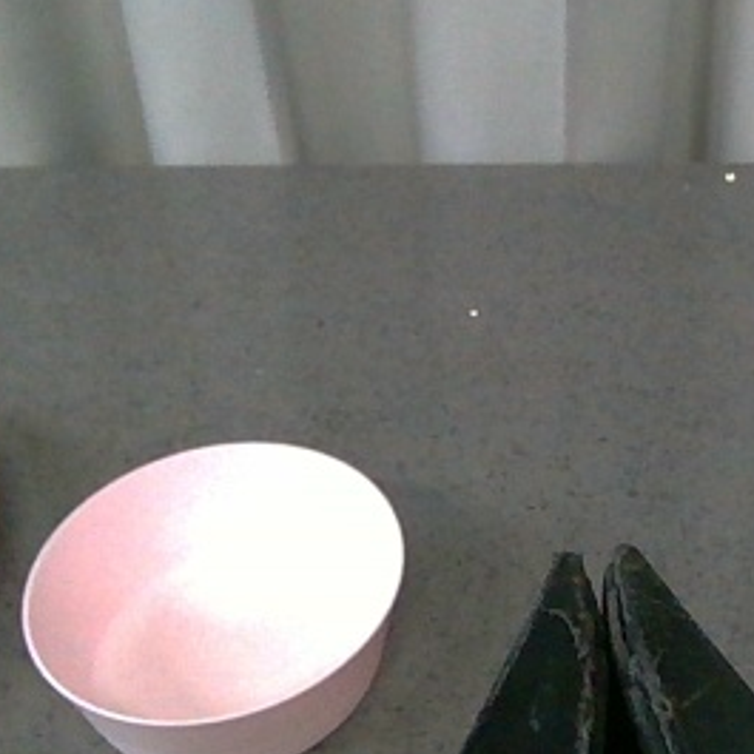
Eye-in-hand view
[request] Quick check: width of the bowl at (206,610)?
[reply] That'd be about 11.8 centimeters.
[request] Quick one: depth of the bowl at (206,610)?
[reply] 40.3 centimeters from the camera.
